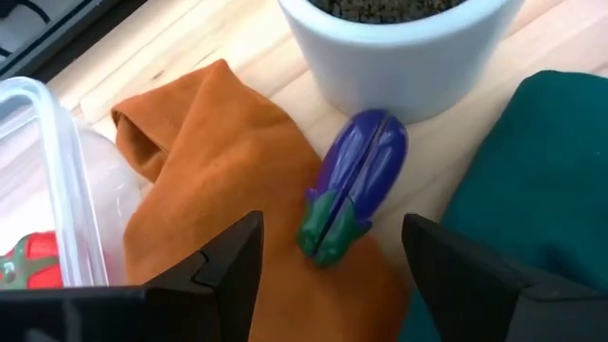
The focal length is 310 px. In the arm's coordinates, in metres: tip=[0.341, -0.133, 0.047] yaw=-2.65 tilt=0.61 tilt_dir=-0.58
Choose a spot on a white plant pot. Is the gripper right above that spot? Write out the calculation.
White plant pot: pixel (399, 57)
Where the gripper would land: (339, 226)
Error right in the picture ≈ 0.026 m
Error up in the picture ≈ 0.057 m
Picture right, in the arm's axes = (cos(yaw), sin(yaw)) = (cos(-2.65), sin(-2.65)) = (-0.882, -0.472)
Picture up, in the arm's axes = (-sin(yaw), cos(yaw)) = (0.472, -0.882)
Move = error right × picture right + error up × picture up = 0.026 × (-0.882, -0.472) + 0.057 × (0.472, -0.882) = (0.004, -0.063) m
Goal = tip + move = (0.341, -0.133) + (0.004, -0.063) = (0.345, -0.196) m
Distance to move = √(0.004² + (-0.063)²) = 0.063 m
Lined up (within 0.02 m)? 0.063 ≥ 0.02, so no
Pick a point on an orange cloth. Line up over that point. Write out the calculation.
Orange cloth: pixel (237, 161)
Where the gripper would land: (339, 226)
Error right in the picture ≈ -0.043 m
Error up in the picture ≈ 0.028 m
Picture right, in the arm's axes = (cos(yaw), sin(yaw)) = (cos(-2.65), sin(-2.65)) = (-0.882, -0.472)
Picture up, in the arm's axes = (-sin(yaw), cos(yaw)) = (0.472, -0.882)
Move = error right × picture right + error up × picture up = -0.043 × (-0.882, -0.472) + 0.028 × (0.472, -0.882) = (0.051, -0.004) m
Goal = tip + move = (0.341, -0.133) + (0.051, -0.004) = (0.392, -0.137) m
Distance to move = √(0.051² + (-0.004)²) = 0.051 m
Lined up before the move (within 0.02 m)? 0.051 ≥ 0.02, so no
